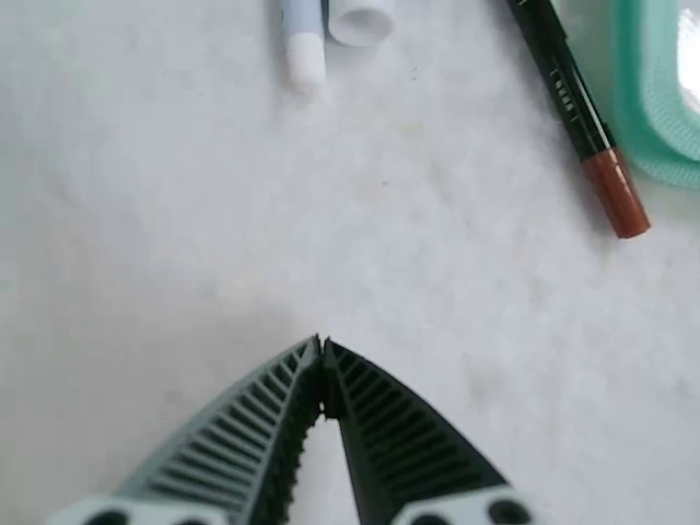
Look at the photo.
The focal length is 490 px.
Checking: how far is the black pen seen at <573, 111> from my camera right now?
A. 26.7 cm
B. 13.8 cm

B. 13.8 cm

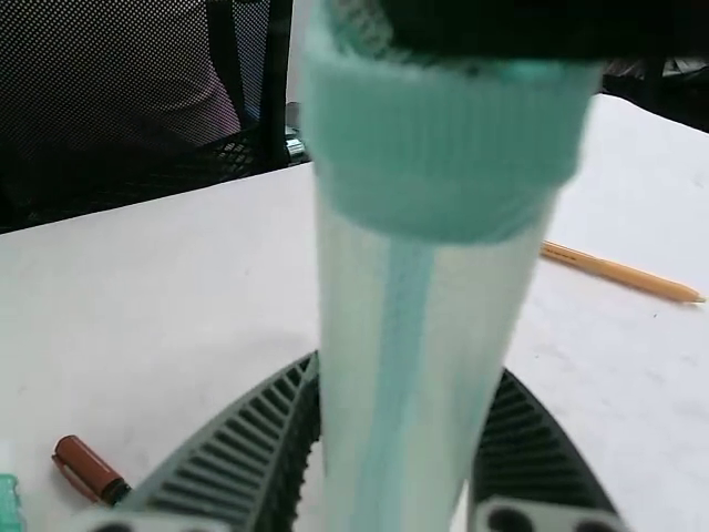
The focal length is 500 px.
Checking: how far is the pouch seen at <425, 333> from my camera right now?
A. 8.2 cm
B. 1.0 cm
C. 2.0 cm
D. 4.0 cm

A. 8.2 cm

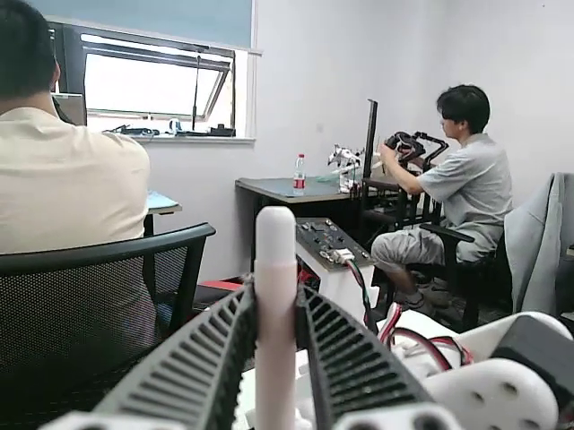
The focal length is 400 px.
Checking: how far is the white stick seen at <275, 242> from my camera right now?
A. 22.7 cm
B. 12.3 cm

B. 12.3 cm

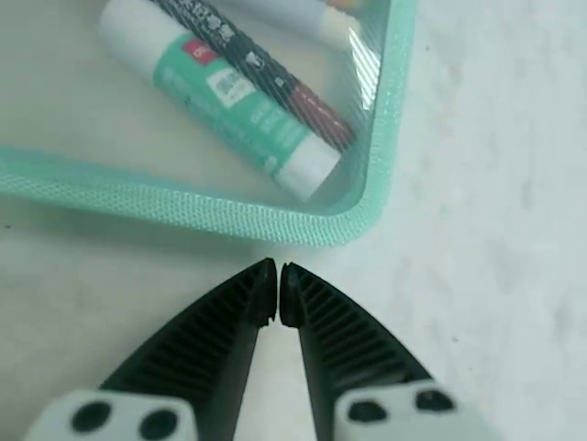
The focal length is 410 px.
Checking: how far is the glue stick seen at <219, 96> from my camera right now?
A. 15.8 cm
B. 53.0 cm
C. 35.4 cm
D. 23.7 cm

A. 15.8 cm

